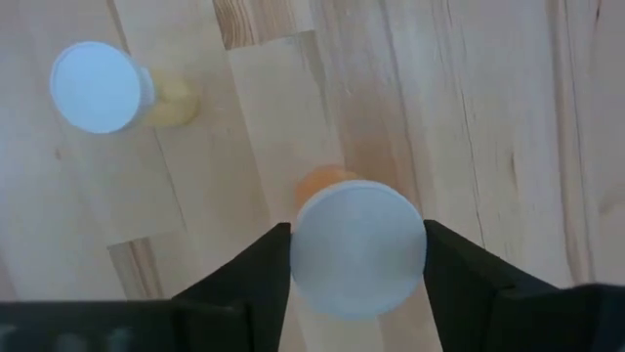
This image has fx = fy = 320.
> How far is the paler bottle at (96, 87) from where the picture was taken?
Roughly 9.1 cm.
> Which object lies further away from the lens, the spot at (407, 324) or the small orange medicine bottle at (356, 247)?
The spot at (407, 324).
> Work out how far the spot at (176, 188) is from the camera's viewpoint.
Roughly 16.1 cm.
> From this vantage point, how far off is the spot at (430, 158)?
Roughly 16.2 cm.
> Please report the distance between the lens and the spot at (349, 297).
Roughly 10.3 cm.
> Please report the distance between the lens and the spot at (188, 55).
Roughly 15.0 cm.
